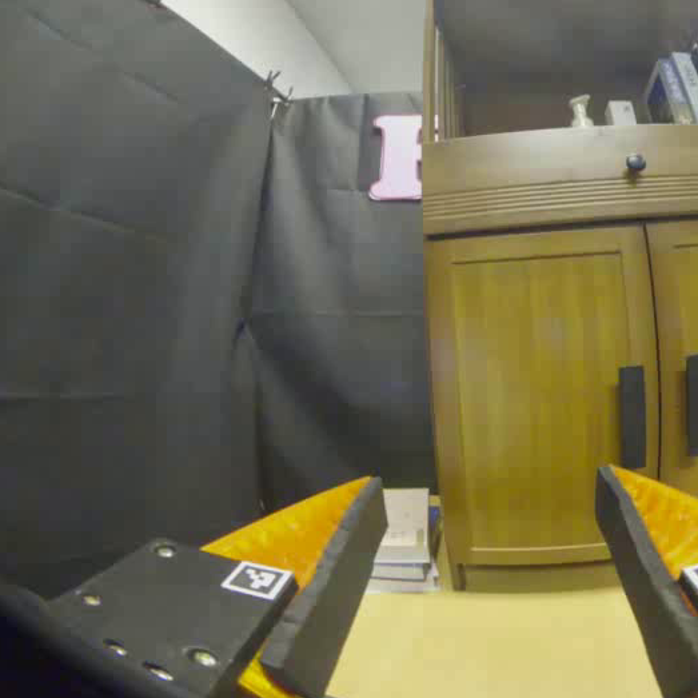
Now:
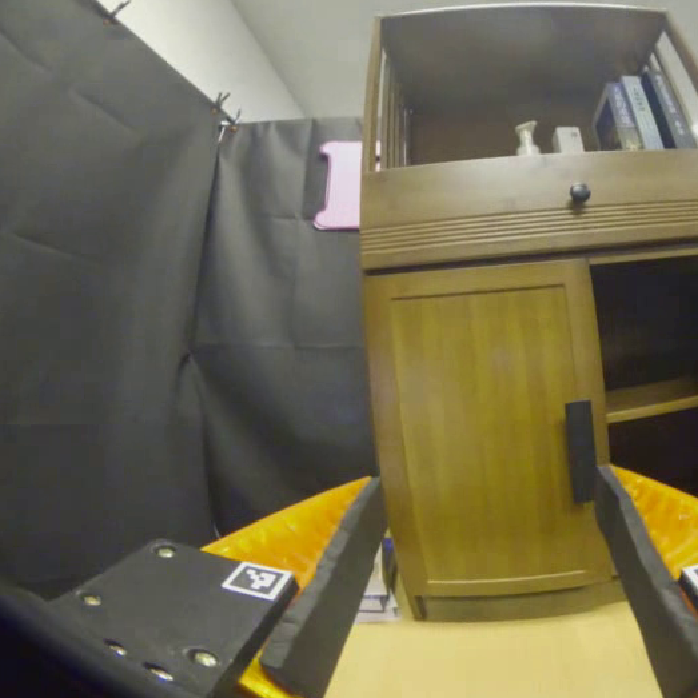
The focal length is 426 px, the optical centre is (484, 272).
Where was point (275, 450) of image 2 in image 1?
[328, 418]
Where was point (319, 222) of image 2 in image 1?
[374, 193]
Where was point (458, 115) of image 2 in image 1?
[512, 90]
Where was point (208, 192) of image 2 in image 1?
[263, 166]
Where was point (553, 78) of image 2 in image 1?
[604, 53]
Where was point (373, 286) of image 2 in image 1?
[434, 251]
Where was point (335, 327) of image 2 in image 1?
[390, 298]
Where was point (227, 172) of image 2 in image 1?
[282, 146]
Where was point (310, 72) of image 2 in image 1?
[357, 51]
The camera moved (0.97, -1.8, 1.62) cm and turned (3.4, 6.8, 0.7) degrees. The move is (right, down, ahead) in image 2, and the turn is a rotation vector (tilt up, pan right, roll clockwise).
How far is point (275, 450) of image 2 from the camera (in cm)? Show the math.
In image 1: (328, 418)
Lens distortion: too large to triangulate
Depth by eye ~ 95.6 cm
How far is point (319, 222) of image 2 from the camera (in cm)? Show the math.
In image 1: (374, 193)
Lens distortion: too large to triangulate
Depth by eye ~ 122.3 cm
